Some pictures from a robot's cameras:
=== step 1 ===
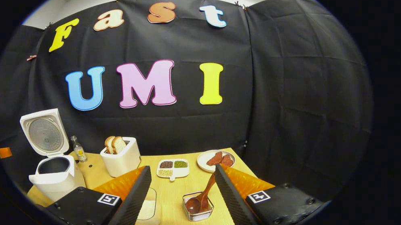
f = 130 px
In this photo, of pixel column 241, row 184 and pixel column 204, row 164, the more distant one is pixel column 204, row 164.
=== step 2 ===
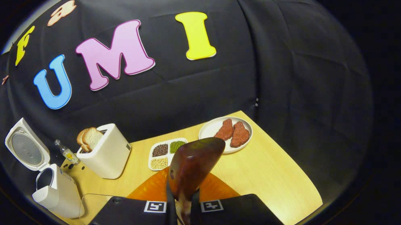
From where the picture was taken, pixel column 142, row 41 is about forty-five centimetres away.
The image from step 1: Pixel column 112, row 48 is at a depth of fifty-seven centimetres.
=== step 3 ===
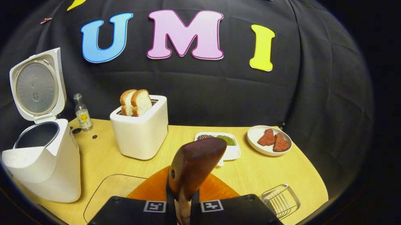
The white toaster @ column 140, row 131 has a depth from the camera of thirty centimetres.
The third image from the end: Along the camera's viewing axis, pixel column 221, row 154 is sixty-seven centimetres out.
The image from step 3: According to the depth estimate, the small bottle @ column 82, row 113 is thirty-eight centimetres from the camera.
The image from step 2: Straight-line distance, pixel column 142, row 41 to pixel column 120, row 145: fifty-two centimetres.
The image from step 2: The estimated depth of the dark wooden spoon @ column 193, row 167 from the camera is seven centimetres.
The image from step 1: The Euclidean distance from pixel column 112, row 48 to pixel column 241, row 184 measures ninety-one centimetres.
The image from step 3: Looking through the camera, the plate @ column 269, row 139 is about forty-five centimetres away.
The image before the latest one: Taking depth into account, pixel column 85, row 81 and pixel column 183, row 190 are sixty-eight centimetres apart.
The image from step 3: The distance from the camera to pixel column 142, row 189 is eight centimetres.
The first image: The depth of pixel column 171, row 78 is seventy-four centimetres.
